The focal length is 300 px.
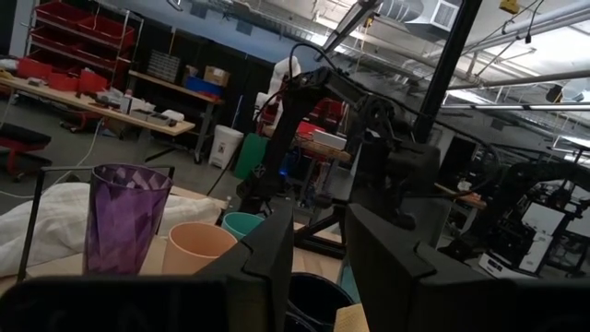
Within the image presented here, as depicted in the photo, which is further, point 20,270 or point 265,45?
point 265,45

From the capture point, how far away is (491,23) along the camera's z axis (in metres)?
3.611

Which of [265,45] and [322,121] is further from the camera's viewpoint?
[265,45]

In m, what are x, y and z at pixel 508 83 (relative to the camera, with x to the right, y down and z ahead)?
(3.232, -1.306, 4.510)

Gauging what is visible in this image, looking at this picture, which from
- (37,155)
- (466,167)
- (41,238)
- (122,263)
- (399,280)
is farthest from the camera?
(466,167)

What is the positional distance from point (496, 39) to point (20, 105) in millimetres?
6598

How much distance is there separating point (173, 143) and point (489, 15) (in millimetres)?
4825

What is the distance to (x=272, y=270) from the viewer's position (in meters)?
0.063

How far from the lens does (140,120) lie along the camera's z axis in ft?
7.303

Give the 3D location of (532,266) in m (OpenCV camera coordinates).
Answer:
(2.762, 1.150, 3.460)

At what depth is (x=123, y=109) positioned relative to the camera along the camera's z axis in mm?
2328

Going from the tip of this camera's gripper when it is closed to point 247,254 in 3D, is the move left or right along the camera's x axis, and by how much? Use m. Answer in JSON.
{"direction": "left", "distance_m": 0.021}

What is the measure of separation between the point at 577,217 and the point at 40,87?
17.946 ft

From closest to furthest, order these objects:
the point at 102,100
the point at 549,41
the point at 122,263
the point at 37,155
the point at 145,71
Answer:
the point at 122,263, the point at 102,100, the point at 37,155, the point at 549,41, the point at 145,71

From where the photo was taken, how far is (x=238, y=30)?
5172 millimetres

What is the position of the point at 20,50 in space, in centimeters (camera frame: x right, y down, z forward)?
(-414.5, -178.1, 443.9)

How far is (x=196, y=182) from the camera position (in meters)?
3.933

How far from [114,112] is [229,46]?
3417 mm

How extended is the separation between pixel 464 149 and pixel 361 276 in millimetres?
6179

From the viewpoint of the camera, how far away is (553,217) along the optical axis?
11.314ft

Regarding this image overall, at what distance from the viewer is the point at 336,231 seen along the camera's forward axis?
1.008 meters

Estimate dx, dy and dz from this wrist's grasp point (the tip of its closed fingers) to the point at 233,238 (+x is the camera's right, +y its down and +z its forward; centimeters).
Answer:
(-8.6, 6.4, 24.9)

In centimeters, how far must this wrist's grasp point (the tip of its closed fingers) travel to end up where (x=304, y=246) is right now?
75.1

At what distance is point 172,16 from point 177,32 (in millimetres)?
294

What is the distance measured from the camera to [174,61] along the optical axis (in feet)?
15.730

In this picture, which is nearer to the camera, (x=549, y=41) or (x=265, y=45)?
(x=549, y=41)

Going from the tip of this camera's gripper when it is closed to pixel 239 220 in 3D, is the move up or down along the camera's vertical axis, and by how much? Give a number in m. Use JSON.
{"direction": "down", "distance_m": 0.057}
